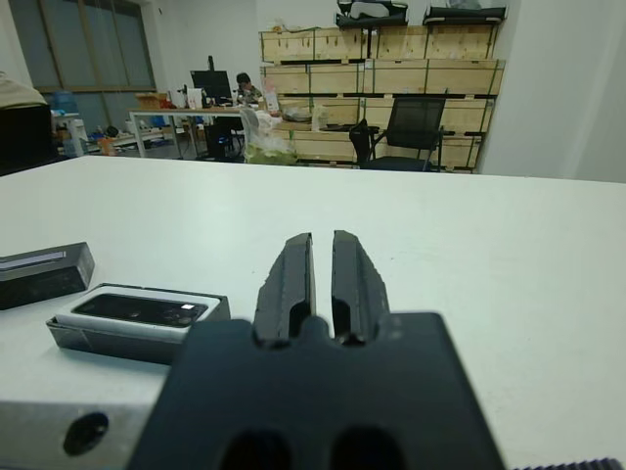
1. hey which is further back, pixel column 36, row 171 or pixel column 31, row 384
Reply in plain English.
That's pixel column 36, row 171.
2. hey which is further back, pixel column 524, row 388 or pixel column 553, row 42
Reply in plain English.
That's pixel column 553, row 42.
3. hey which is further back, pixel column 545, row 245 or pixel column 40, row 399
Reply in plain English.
That's pixel column 545, row 245.
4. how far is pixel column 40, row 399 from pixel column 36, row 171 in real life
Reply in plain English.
Close to 0.772 m.
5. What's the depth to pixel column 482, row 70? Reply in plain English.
It's roughly 2.152 m from the lens.
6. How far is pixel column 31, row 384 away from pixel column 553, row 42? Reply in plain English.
It's about 2.542 m.
